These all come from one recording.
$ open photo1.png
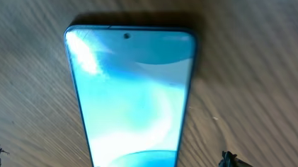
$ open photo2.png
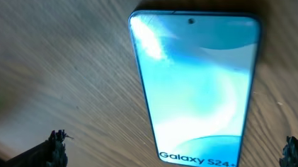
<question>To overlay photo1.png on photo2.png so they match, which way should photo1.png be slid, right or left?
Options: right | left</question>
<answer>right</answer>
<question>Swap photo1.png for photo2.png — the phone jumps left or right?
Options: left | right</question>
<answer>right</answer>
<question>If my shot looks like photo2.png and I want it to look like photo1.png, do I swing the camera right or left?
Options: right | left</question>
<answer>right</answer>
